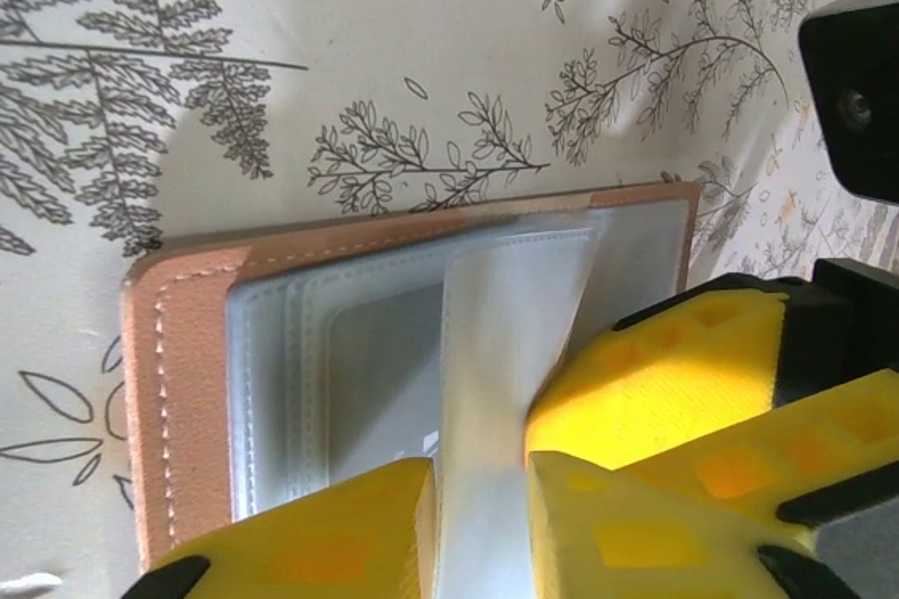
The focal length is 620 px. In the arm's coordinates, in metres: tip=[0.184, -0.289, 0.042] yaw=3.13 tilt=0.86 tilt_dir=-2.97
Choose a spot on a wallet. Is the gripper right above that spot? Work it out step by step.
Wallet: at (308, 356)
Where the gripper would land: (377, 426)
Error right in the image ≈ -0.012 m
Error up in the image ≈ 0.018 m
Image right, in the arm's axes = (cos(yaw), sin(yaw)) = (cos(3.13), sin(3.13)) = (-1.000, 0.012)
Image up, in the arm's axes = (-sin(yaw), cos(yaw)) = (-0.012, -1.000)
Move = error right × image right + error up × image up = -0.012 × (-1.000, 0.012) + 0.018 × (-0.012, -1.000) = (0.012, -0.018) m
Target = tip + move = (0.184, -0.289) + (0.012, -0.018) = (0.196, -0.307) m
Distance to move = √(0.012² + (-0.018)²) = 0.022 m
Lined up (within 0.02 m)? 0.022 ≥ 0.02, so no
